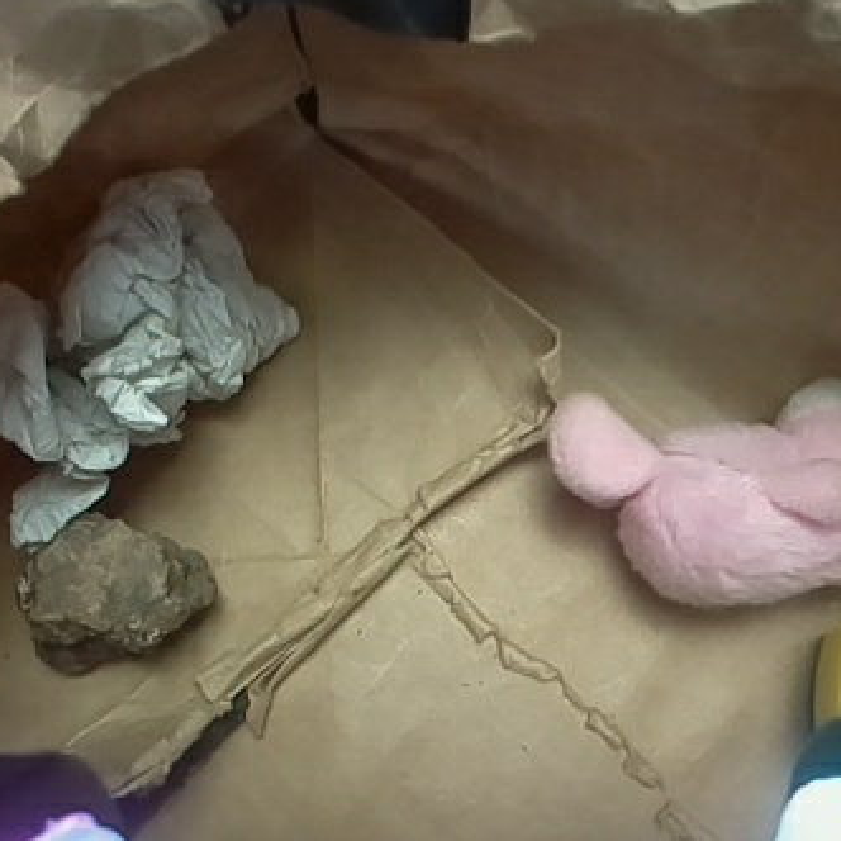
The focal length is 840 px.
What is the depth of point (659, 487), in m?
0.155
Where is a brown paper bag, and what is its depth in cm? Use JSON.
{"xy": [710, 41], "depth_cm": 10.7}
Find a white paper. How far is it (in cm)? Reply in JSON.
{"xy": [140, 325], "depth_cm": 15.5}
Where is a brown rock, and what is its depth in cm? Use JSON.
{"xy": [115, 596], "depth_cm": 15.2}
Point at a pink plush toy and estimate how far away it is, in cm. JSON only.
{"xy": [786, 500], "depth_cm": 14.7}
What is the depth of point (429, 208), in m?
0.196
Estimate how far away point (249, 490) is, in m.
0.186
